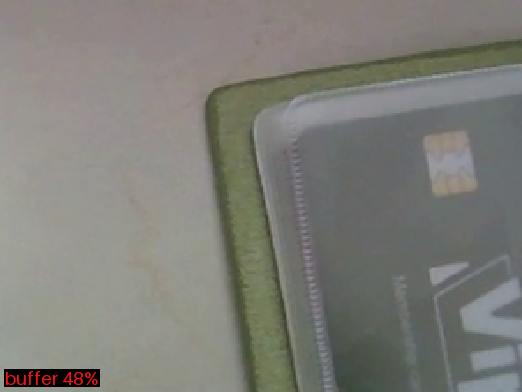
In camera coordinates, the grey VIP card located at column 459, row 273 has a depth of 14.3 centimeters.
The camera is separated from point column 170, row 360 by 14.2 centimeters.
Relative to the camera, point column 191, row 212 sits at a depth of 14.2 centimeters.
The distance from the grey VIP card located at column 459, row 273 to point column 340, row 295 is 2.2 centimeters.
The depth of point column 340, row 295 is 14.1 centimeters.
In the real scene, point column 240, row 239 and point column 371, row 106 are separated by 3.4 centimeters, point to point.
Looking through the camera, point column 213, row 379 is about 14.3 centimeters away.
